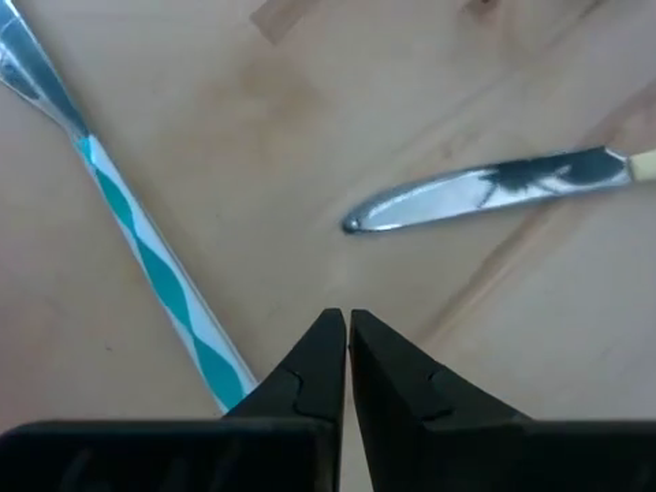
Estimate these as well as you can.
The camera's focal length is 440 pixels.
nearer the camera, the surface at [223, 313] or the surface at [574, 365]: surface at [223, 313]
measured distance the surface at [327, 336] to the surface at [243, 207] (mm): 72
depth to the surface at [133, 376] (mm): 144
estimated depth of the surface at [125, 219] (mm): 136
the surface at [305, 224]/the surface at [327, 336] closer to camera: surface at [327, 336]
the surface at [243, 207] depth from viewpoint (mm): 146
